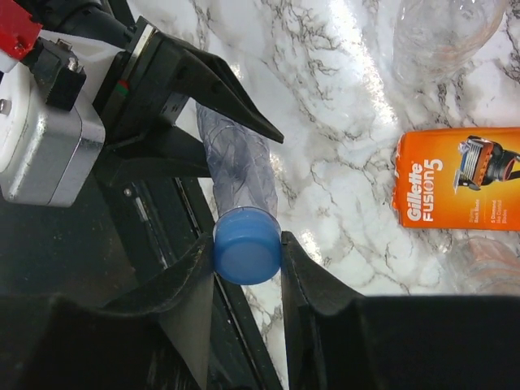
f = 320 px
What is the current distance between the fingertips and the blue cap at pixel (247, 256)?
0.013 metres
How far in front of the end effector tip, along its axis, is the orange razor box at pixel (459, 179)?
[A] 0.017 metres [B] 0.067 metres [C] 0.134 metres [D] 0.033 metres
C
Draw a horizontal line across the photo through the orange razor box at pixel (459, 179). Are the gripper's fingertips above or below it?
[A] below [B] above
A
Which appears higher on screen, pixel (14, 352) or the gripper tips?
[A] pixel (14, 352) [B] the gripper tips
B
